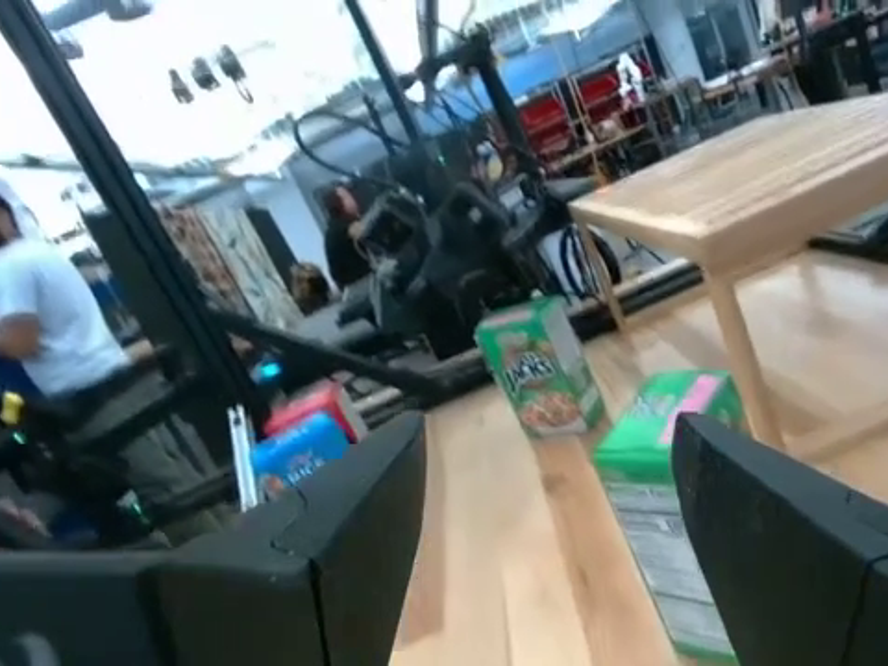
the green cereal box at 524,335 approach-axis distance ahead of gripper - 40.9 cm
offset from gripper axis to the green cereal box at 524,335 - 1.3 cm right, then 13.3 cm down
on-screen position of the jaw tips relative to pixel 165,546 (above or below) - above
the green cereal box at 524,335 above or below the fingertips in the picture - above
